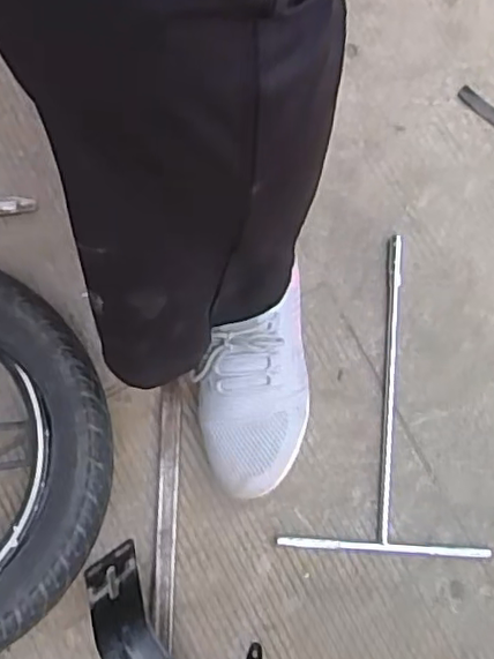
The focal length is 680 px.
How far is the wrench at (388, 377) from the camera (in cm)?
62.5
